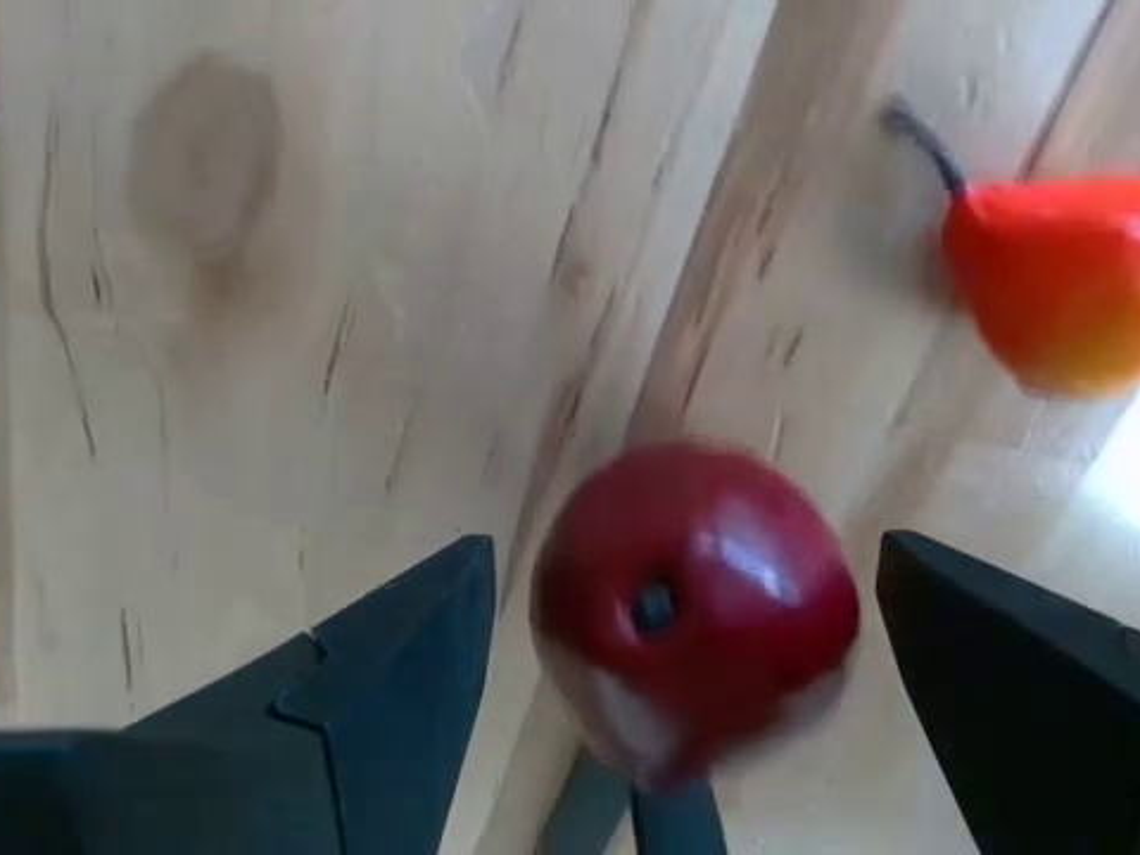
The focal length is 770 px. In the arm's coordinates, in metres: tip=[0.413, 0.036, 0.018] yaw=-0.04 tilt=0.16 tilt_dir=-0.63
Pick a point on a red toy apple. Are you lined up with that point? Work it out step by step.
Red toy apple: at (689, 604)
Where the gripper would land: (701, 557)
Offset right in the image ≈ -0.005 m
Offset up in the image ≈ 0.004 m
Image right, in the arm's axes = (cos(yaw), sin(yaw)) = (cos(-0.04), sin(-0.04)) = (0.999, -0.040)
Image up, in the arm's axes = (-sin(yaw), cos(yaw)) = (0.040, 0.999)
Move = offset right × image right + offset up × image up = -0.005 × (0.999, -0.040) + 0.004 × (0.040, 0.999) = (-0.005, 0.004) m
Goal = tip + move = (0.413, 0.036) + (-0.005, 0.004) = (0.408, 0.040) m
Length of the move = √((-0.005)² + 0.004²) = 0.006 m
Lined up (within 0.02 m)? 0.006 < 0.02, so yes
